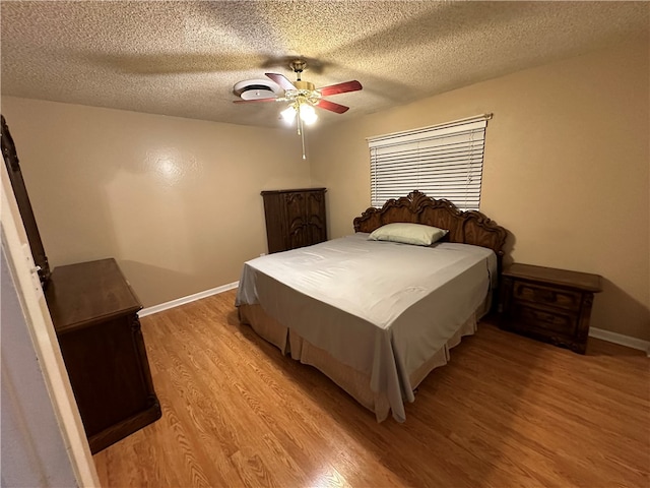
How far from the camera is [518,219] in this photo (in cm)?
259

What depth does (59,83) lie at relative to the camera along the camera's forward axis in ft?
6.86

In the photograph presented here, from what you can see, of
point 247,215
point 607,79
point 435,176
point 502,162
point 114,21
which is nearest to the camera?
point 114,21

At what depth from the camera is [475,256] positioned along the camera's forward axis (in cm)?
245

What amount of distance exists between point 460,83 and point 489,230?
4.87 feet

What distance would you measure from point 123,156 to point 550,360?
14.4ft

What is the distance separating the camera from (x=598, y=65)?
79.8 inches

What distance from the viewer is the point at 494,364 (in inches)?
80.0

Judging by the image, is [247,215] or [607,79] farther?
[247,215]

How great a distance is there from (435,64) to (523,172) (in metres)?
1.30

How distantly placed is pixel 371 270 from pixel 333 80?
170 cm

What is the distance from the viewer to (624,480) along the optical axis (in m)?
1.25

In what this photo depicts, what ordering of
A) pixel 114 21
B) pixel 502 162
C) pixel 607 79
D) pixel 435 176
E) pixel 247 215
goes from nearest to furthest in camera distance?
pixel 114 21
pixel 607 79
pixel 502 162
pixel 435 176
pixel 247 215

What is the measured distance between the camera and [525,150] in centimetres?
245

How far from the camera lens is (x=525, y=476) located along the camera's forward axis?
1.29 metres

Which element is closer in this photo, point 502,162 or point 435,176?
point 502,162

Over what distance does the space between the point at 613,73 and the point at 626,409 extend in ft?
7.63

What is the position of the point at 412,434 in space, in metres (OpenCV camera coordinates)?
(0.51, 1.10, 1.53)

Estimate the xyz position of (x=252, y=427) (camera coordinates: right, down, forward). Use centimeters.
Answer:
(-44, 112, 162)

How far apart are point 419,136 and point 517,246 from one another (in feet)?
5.23

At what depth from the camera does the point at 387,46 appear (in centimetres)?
182

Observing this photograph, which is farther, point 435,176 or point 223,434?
point 435,176

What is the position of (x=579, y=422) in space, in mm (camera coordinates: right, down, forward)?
(1473, 1032, 1533)
